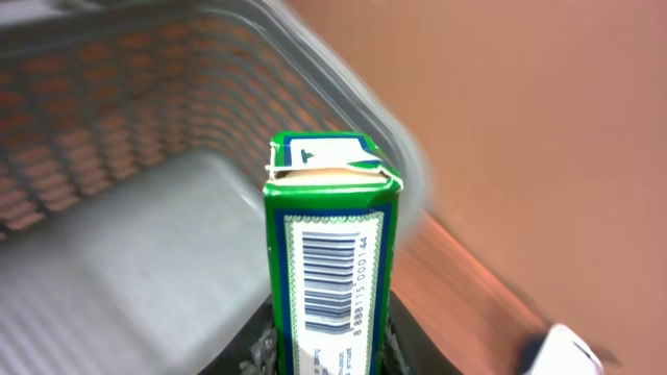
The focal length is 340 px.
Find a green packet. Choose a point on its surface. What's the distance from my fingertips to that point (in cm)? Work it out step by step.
Where the fingertips would meet: pixel (331, 308), depth: about 9.5 cm
Green packet: pixel (335, 183), depth: about 6.0 cm
Forward = object depth - fingertip depth = 6.0 - 9.5 = -3.5 cm
Right of the fingertips: about 0.1 cm
Down from the fingertips: about -3.5 cm
Total distance = sqrt(forward^2 + right^2 + down^2) = sqrt((-3.5)^2 + 0.1^2 + (-3.5)^2) = 5.0 cm
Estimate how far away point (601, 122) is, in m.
0.406
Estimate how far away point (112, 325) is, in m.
0.362
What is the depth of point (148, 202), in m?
0.433
